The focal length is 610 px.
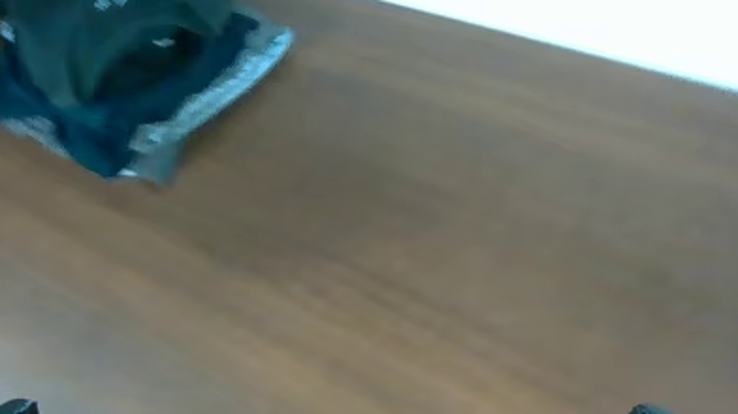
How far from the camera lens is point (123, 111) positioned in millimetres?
604

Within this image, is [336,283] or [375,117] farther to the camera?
[375,117]

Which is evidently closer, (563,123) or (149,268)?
(149,268)

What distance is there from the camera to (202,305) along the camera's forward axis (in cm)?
54.8

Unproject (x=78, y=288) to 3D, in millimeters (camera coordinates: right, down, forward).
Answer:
(-279, 78, 567)

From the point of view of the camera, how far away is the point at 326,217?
0.601 meters

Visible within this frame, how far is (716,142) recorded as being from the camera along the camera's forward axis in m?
0.627

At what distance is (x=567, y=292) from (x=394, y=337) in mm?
155

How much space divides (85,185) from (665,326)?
578mm

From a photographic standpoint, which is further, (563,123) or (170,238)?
(563,123)

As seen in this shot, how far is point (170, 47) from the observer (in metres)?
0.657

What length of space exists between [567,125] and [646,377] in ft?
0.899

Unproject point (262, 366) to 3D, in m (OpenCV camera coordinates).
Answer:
(-0.091, 0.135, 0.511)

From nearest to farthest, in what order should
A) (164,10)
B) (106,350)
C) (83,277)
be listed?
(106,350) < (83,277) < (164,10)

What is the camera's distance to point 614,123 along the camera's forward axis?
65.1 cm

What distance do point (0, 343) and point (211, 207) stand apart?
0.756 ft

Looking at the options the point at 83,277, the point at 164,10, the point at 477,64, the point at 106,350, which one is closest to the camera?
the point at 106,350

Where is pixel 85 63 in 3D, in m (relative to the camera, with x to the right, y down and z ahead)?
(-0.277, -0.141, 0.579)

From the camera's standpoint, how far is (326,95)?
27.70 inches

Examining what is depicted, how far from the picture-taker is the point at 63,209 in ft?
2.053

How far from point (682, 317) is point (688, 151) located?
0.188 m

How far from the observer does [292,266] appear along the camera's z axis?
0.568 meters

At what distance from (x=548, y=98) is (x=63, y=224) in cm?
53.4
